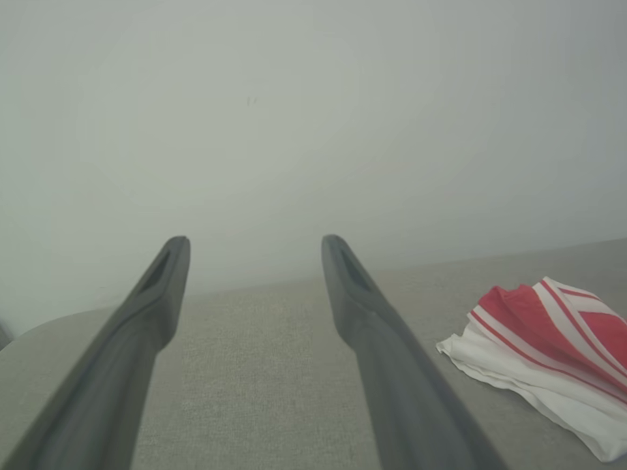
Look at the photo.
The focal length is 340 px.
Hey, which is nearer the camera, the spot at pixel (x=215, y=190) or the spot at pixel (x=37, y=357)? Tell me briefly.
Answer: Pretty sure it's the spot at pixel (x=37, y=357).
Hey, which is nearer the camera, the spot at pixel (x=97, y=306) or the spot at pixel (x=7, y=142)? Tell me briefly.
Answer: Pretty sure it's the spot at pixel (x=7, y=142).
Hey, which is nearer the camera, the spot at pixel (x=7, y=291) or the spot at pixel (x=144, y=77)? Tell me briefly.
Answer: Pretty sure it's the spot at pixel (x=144, y=77).
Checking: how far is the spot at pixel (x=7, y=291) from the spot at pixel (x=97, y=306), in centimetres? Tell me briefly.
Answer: That's roughly 20.3 cm.
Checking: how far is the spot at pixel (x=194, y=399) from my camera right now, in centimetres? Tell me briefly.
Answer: Looks like 29.2 cm.
